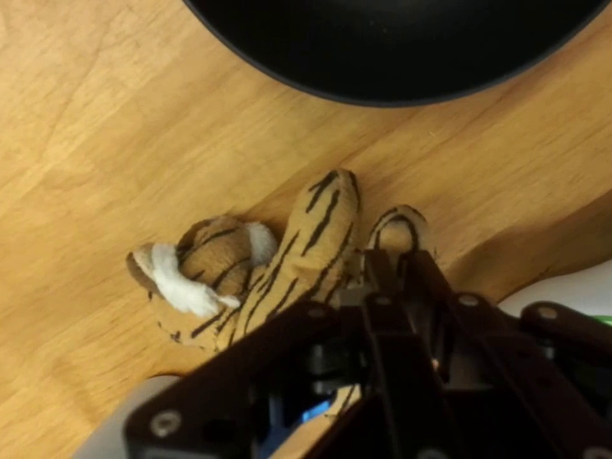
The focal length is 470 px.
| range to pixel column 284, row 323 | 12 cm |
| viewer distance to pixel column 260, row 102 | 22 cm |
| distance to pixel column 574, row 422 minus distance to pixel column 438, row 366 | -6 cm |
